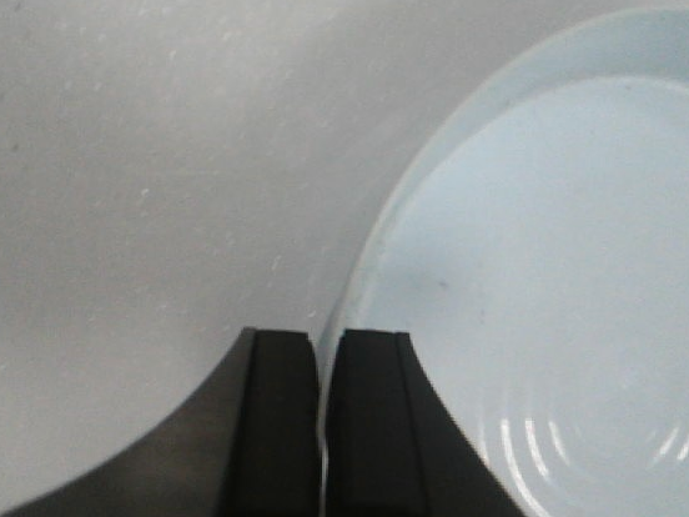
[INFO] the spot at [216, 384] depth value: 3.7 in.
[INFO] the spot at [660, 376] camera depth: 6.9 in.
[INFO] the spot at [254, 462] depth value: 3.1 in.
[INFO] the spot at [544, 281] camera depth: 6.3 in.
[INFO] range to the spot at [574, 177]: 6.3 in.
[INFO] the spot at [383, 134] depth from viewpoint: 6.3 in.
[INFO] the spot at [45, 90] depth: 5.7 in.
